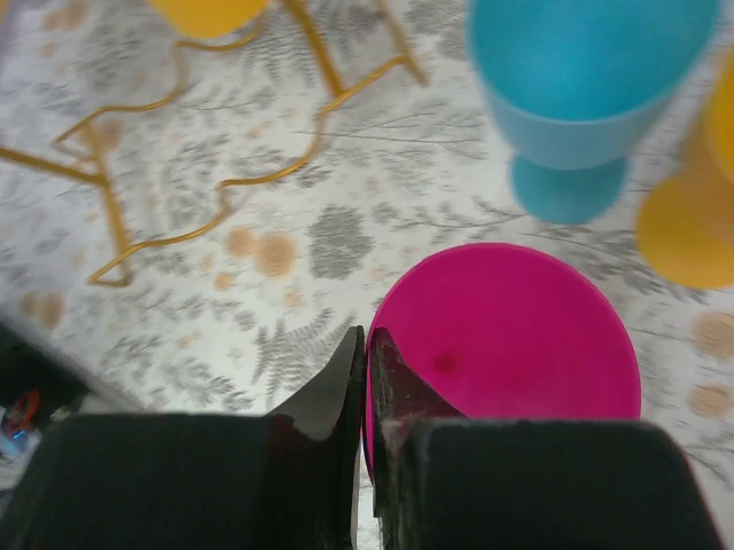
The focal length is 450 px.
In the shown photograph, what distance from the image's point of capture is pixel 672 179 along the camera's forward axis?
0.281 meters

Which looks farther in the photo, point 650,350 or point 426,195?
point 426,195

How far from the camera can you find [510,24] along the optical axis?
0.640 feet

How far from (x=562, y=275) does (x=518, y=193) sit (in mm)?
192

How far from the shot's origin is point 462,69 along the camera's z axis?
0.342 metres

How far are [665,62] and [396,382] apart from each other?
17.9 centimetres

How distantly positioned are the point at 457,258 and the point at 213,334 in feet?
1.041

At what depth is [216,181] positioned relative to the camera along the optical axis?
0.419 m

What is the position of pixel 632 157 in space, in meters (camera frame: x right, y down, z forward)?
(0.172, -0.081, 0.292)

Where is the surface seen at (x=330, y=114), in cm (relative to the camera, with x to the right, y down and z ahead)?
(-3.4, -14.2, 38.2)

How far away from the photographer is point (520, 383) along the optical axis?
0.153m

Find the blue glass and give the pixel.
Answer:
(592, 69)

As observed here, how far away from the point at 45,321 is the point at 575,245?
0.534 meters

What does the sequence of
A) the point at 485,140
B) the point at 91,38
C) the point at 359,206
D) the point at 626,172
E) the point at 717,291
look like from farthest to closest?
the point at 91,38
the point at 359,206
the point at 485,140
the point at 626,172
the point at 717,291

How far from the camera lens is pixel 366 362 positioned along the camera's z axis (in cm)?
11.6

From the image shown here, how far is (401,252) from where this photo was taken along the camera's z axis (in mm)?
343

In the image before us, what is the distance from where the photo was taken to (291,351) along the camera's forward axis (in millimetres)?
369

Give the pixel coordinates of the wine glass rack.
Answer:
[313,45]

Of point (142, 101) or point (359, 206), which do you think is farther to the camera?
point (142, 101)
